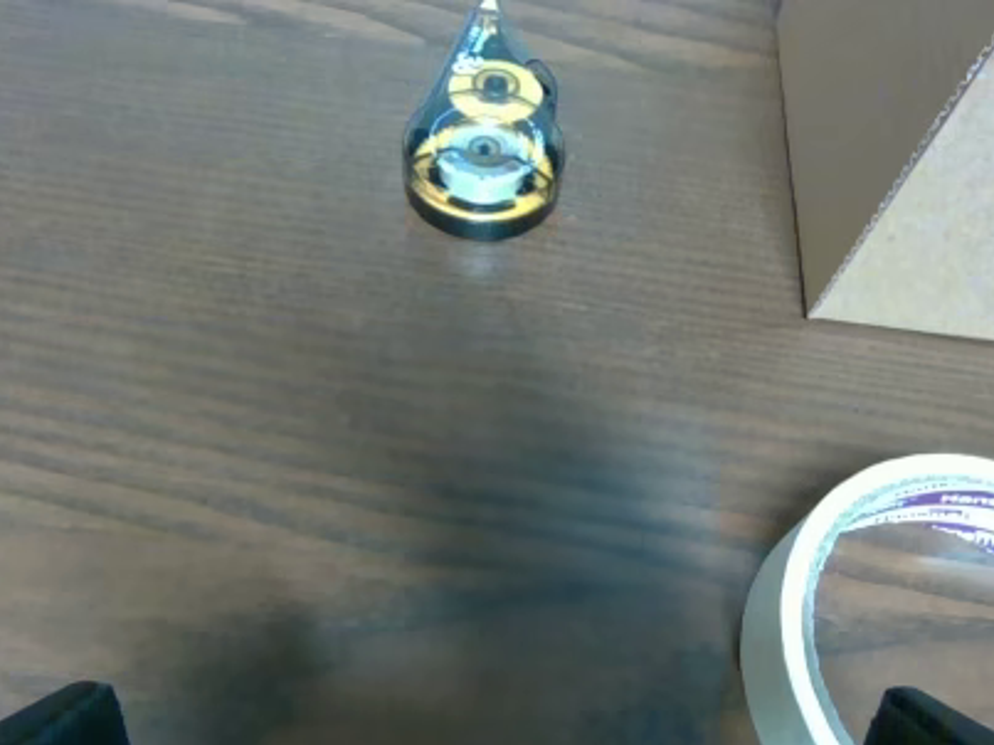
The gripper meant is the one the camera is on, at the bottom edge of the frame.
sideways offset the tape roll located at [963, 494] vs gripper
Use mm.
right 109 mm
How far forward of the tool tip is the tape roll located at [963, 494], along the tool axis? Use mm.
approximately 88 mm
